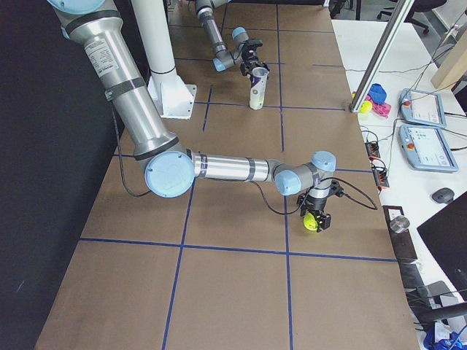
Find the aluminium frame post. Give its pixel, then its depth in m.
(398, 16), 1.029 m
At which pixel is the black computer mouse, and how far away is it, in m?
(443, 195), 1.230 m
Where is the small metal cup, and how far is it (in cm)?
(398, 224), 108.3 cm
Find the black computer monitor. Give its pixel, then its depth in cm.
(445, 233), 88.1 cm
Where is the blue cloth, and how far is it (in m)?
(376, 92), 1.679 m
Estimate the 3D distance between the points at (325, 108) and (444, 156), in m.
0.635
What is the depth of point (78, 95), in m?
1.080
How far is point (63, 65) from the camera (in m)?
0.965
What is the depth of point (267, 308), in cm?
90.3
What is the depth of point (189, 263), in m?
0.983
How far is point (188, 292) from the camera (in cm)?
92.9
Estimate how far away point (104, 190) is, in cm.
115.7
